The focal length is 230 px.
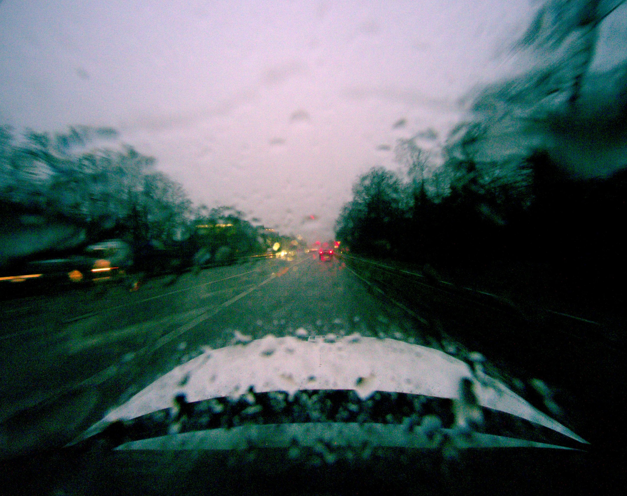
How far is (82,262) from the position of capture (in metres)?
16.8

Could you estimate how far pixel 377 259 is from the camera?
28.8m

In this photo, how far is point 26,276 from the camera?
1124 cm

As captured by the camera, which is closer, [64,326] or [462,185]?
[64,326]

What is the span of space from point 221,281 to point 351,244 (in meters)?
37.5

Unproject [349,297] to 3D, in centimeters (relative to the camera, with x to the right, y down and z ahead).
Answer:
(101, 159, 741)

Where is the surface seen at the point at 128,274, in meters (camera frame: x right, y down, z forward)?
(-13.08, 1.92, 16.23)

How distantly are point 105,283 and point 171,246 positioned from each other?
21502 mm

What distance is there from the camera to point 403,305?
6273 mm

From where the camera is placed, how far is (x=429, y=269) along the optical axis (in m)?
15.9

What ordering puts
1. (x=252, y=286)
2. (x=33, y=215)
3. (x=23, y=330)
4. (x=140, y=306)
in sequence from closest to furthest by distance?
(x=23, y=330) → (x=140, y=306) → (x=252, y=286) → (x=33, y=215)

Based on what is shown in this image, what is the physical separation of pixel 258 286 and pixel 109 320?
517 cm

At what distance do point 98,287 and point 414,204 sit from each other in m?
44.3

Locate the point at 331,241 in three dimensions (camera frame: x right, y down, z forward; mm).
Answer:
(2775, -1036, 48140)

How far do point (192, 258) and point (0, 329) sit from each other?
35993 mm

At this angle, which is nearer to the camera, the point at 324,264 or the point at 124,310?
the point at 124,310

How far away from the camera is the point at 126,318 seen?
228 inches

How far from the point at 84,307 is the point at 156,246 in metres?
28.3

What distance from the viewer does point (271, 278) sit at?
13174 mm

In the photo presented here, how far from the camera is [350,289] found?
8.70 metres

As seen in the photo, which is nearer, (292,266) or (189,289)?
(189,289)

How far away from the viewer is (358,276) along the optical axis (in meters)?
13.0

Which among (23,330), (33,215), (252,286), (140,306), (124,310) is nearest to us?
(23,330)
